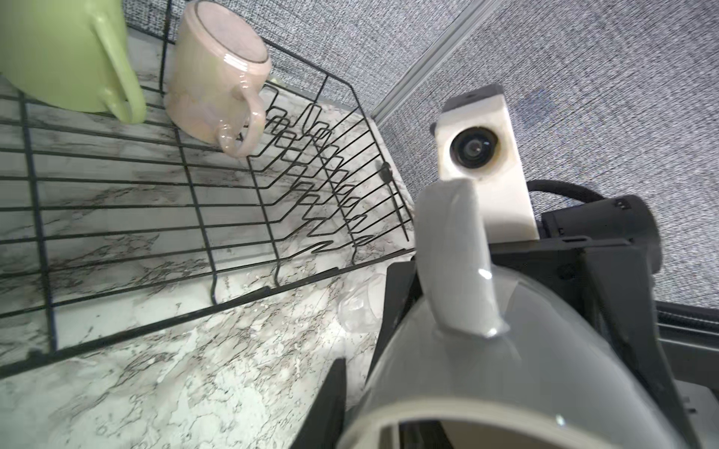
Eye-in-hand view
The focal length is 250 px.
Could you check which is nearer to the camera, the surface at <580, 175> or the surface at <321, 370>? The surface at <321, 370> is closer to the camera.
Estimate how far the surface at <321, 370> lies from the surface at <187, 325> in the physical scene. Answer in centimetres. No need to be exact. About 16 cm.
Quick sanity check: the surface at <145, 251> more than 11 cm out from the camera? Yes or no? Yes.
